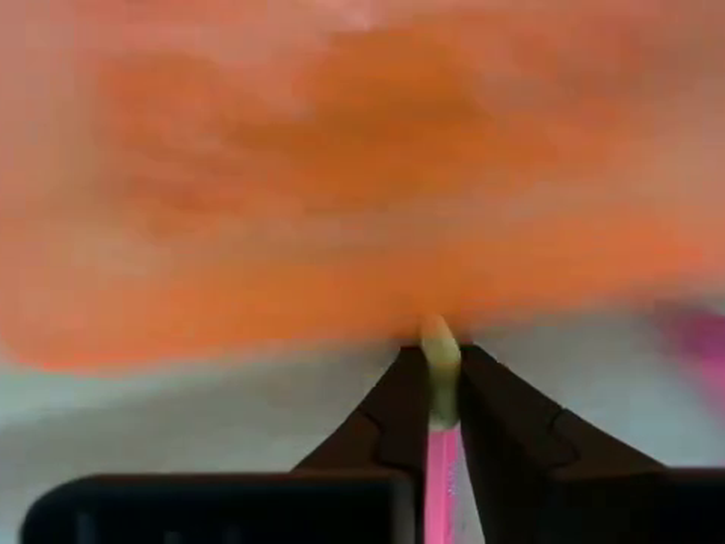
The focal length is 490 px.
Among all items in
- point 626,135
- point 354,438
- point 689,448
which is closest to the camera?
point 354,438

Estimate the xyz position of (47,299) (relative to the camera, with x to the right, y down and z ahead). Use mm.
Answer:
(-69, 6, 110)

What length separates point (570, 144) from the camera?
0.091m

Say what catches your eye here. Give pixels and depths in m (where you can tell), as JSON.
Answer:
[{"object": "orange panel", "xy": [357, 180], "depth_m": 0.095}, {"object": "pink pen", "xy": [437, 438]}]

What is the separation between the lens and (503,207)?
0.095m

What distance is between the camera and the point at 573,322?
0.103m

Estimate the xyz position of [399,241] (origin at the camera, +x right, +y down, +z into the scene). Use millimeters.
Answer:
(8, -6, 99)

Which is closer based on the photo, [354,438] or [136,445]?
[354,438]

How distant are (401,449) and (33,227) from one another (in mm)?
89

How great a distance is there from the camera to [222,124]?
0.305 feet

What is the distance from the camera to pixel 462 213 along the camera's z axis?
3.78 inches

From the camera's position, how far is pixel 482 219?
3.78 inches

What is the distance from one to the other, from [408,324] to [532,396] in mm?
34

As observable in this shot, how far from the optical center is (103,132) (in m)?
0.095

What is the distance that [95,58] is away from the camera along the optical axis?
0.091 m

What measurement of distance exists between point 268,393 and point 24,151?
0.070 m

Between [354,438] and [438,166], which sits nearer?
[354,438]

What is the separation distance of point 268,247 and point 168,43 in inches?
1.61
